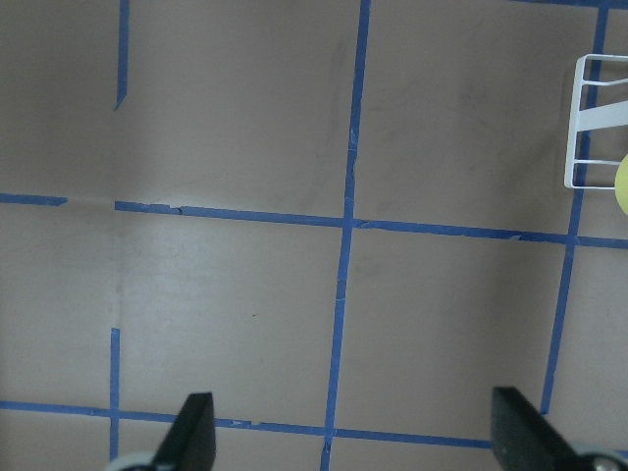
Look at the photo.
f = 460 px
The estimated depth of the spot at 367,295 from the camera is 19.5 inches.
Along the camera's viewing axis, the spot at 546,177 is 18.6 inches out.
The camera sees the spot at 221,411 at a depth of 20.4 inches.
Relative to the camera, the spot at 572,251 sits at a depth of 19.0 inches.
